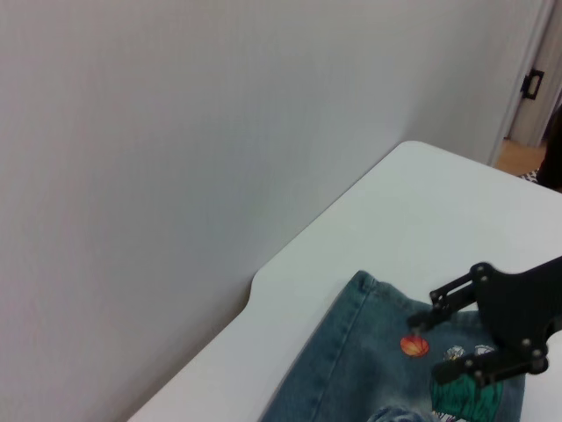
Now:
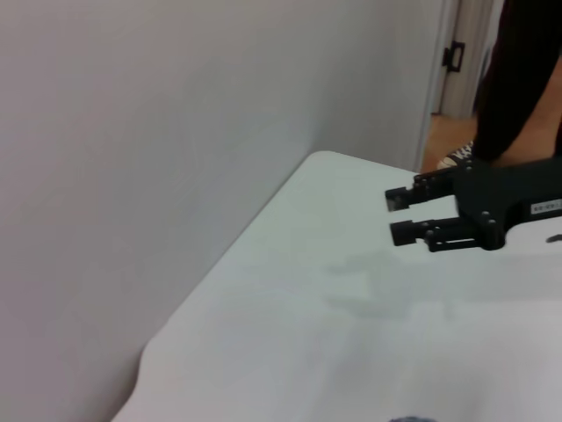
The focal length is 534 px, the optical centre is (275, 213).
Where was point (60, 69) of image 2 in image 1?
[255, 24]
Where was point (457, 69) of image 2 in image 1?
[533, 97]
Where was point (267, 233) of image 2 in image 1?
[360, 202]
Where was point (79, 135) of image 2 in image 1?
[254, 81]
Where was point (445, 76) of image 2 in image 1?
[519, 102]
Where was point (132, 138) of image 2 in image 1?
[285, 92]
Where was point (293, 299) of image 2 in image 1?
[382, 257]
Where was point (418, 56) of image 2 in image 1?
[505, 73]
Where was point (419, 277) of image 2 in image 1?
[496, 255]
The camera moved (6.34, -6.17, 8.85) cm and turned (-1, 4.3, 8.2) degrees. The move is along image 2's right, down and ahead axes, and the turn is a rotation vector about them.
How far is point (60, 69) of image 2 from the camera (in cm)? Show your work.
Same point in image 1: (255, 24)
Lens distortion: small
Corrected for the turn = (255, 24) rotated by (1, -4.3, -8.2) degrees = (187, 20)
Disparity in x = 187 - 60 = 127 px
Pixels from centre = 187 - 275 = -88 px
Depth = (focal length * move right - pixels from centre * move ahead) / disparity = (534 * 6.34 - (-88) * 8.85) / 127 = (3385.56 - (-778.8)) / 127 = 4164.36 / 127 = 32.8 cm
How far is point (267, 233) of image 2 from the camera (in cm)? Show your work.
Same point in image 1: (360, 202)
Lens distortion: small
Corrected for the turn = (360, 202) rotated by (1, -4.3, -8.2) degrees = (316, 184)
Disparity in x = 316 - 267 = 49 px
Pixels from centre = 316 - 275 = 41 px
Depth = (focal length * move right - pixels from centre * move ahead) / disparity = (534 * 6.34 - 41 * 8.85) / 49 = (3385.56 - 362.85) / 49 = 3022.71 / 49 = 61.7 cm
